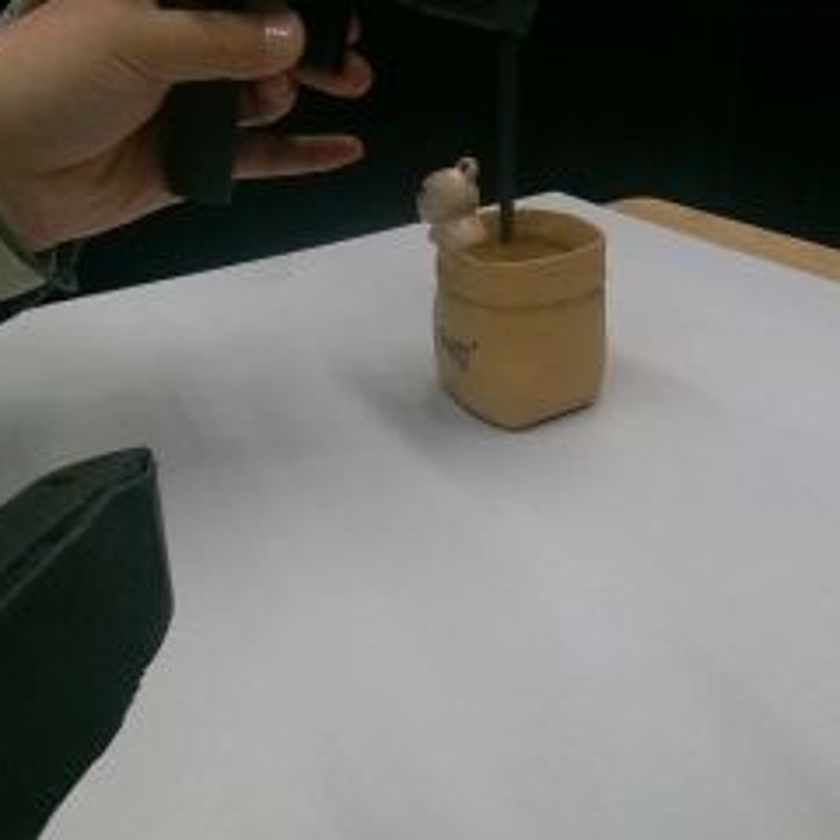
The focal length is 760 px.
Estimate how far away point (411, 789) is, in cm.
19.0
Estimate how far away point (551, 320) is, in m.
0.309
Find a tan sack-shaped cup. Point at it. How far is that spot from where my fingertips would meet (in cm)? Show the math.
Where the fingertips would meet: pixel (527, 478), depth ≈ 11.2 cm
Tan sack-shaped cup: pixel (516, 306), depth ≈ 30.4 cm
Forward = object depth - fingertip depth = 30.4 - 11.2 = 19.2 cm
Right of the fingertips ≈ 1.1 cm
Down from the fingertips ≈ -5.5 cm
Distance = sqrt(forward^2 + right^2 + down^2) = sqrt(19.2^2 + 1.1^2 + (-5.5)^2) = 20.0 cm
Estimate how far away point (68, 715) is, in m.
0.063
